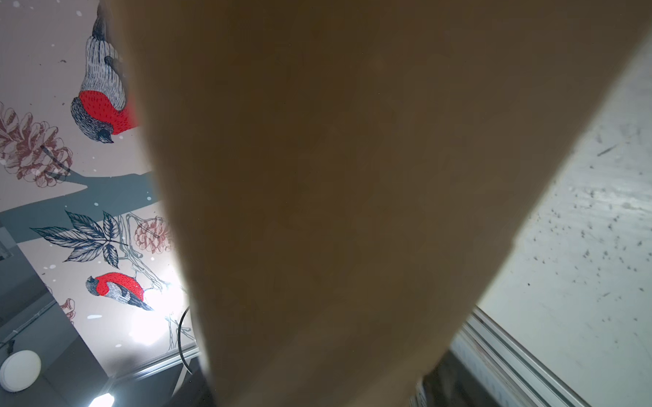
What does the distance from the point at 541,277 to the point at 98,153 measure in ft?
3.064

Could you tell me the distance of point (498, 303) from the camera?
0.275 meters

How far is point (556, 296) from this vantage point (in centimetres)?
20.2

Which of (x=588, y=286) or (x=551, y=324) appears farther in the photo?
(x=551, y=324)

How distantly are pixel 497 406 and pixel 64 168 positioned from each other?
0.951 meters

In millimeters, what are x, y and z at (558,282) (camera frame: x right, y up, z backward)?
(190, -60, -197)

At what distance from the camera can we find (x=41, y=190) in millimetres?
662

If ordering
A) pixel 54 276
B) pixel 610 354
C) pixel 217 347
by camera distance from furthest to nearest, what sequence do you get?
pixel 54 276, pixel 610 354, pixel 217 347

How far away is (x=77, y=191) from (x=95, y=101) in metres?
0.234

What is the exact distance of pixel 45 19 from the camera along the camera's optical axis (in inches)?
22.87

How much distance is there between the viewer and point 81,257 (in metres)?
0.722

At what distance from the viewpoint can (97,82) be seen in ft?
2.067

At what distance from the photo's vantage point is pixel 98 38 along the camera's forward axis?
60.9 centimetres

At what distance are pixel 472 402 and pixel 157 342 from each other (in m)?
1.043

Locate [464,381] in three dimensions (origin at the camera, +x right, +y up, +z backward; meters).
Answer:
(0.038, -0.046, -0.067)

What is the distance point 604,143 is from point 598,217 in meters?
0.046

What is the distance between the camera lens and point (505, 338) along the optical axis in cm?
27.4

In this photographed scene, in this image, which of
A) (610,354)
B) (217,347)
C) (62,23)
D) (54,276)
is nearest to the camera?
(217,347)

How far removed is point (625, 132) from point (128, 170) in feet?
2.969

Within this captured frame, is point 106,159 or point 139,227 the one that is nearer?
point 106,159

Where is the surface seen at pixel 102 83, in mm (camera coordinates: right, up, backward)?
(-564, 285, -632)

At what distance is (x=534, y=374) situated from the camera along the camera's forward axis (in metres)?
0.248

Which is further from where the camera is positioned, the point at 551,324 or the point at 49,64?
the point at 49,64
